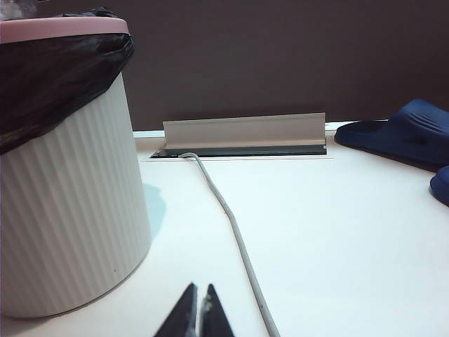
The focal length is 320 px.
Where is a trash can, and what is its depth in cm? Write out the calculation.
Location: (71, 210)
Edges: (71, 17), (77, 307)
Apparent size = √((77 - 71)² + (307 - 17)²) = 290 px
True size ≈ 27.1 cm
Depth = focal length × true size / apparent size = 320 × 27.1 / 290 = 29.9 cm
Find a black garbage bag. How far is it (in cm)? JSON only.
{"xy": [49, 77], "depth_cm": 24.1}
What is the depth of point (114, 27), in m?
0.285
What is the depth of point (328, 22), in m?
0.608
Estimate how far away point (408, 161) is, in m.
0.550
